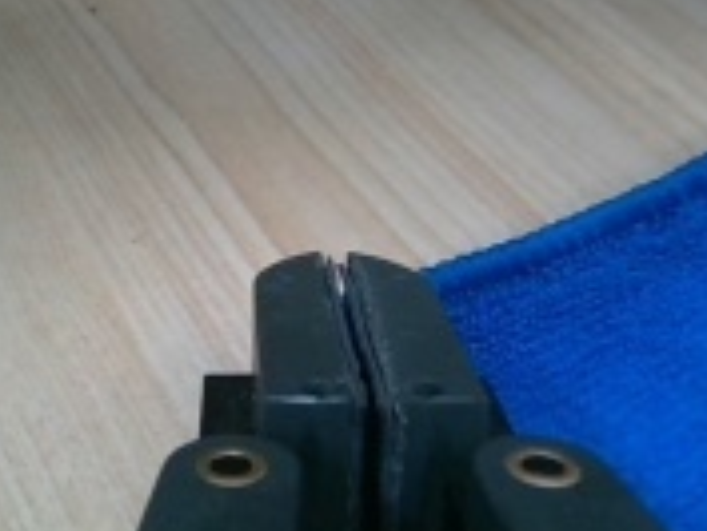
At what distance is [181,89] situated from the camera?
6.91 inches

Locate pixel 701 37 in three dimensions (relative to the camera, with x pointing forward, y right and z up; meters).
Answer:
(0.180, 0.068, 0.045)

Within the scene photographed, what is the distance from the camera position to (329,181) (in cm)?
16.1

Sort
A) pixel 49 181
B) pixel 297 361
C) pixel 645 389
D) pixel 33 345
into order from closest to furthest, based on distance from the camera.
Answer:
pixel 297 361
pixel 645 389
pixel 33 345
pixel 49 181

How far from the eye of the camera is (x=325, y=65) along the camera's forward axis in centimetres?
17.8

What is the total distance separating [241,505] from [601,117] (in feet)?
0.412

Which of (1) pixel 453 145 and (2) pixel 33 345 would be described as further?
(1) pixel 453 145

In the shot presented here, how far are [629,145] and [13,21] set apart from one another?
13.3 centimetres

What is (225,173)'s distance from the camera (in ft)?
0.534

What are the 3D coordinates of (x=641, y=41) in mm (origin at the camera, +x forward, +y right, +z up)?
(180, 56, 45)

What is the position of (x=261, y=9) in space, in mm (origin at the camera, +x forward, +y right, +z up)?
(188, -20, 56)

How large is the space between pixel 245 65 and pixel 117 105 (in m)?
0.028

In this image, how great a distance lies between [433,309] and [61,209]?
92 mm

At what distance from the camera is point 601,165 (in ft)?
0.532

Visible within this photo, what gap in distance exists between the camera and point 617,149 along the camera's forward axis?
164 millimetres

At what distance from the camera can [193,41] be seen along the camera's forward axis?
0.602ft

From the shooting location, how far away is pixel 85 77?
0.178 m

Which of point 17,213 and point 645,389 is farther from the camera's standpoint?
point 17,213

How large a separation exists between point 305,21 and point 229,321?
2.93 inches

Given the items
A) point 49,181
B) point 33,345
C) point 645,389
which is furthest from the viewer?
point 49,181

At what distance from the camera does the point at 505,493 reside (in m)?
0.068

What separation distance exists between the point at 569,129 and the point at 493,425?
10.0cm

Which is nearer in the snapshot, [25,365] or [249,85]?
[25,365]
